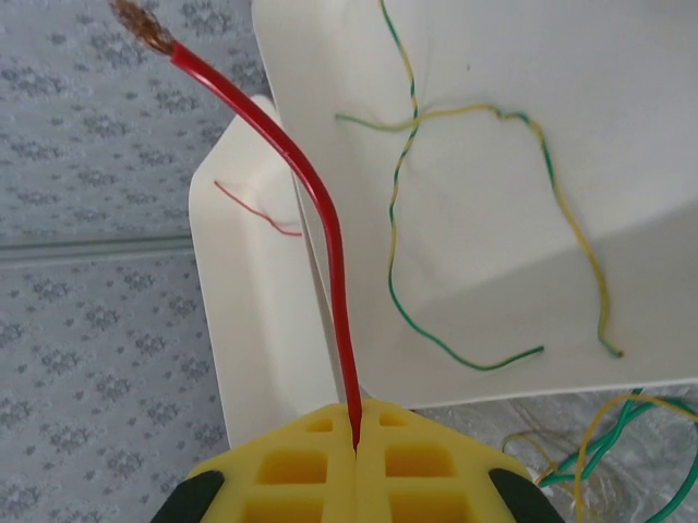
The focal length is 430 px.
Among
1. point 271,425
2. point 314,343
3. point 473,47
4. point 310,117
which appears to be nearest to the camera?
point 473,47

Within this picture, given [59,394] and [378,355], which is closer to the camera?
[378,355]

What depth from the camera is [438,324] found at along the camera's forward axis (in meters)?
0.32

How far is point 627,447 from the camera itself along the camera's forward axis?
0.748ft

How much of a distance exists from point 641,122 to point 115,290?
2.500 ft

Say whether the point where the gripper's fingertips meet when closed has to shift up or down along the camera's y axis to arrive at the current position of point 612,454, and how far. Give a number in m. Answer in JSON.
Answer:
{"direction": "down", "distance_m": 0.072}

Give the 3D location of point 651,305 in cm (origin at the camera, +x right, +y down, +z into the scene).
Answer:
(14.9, 2.2, 20.8)

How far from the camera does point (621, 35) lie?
0.683ft

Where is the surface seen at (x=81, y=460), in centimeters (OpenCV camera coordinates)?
(-39.4, 29.1, 61.7)

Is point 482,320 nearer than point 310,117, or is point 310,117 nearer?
point 482,320

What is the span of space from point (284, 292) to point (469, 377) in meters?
0.30

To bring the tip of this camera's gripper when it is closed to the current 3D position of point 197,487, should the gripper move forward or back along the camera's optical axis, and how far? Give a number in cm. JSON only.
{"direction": "back", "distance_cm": 3.3}

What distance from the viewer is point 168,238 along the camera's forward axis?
78.9 cm

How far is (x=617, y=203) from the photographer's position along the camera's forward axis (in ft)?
0.71

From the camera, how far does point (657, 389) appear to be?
0.21 meters

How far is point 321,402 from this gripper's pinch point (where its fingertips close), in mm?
398

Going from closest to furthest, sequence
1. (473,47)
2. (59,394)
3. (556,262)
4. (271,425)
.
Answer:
(556,262)
(473,47)
(271,425)
(59,394)

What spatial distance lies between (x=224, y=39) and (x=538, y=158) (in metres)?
0.33

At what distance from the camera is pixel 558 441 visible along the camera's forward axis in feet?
0.85

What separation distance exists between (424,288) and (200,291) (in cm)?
58.7

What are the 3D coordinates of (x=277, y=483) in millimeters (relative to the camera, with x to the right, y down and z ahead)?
(-12, 38, 72)

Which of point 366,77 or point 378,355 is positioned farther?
point 366,77

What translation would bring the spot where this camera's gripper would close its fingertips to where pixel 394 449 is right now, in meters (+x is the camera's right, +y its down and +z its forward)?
(0.006, -0.004, -0.022)

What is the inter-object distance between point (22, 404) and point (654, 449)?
0.74 meters

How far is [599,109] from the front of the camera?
219 mm

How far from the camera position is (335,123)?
0.36m

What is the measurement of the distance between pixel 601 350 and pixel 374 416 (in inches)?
7.89
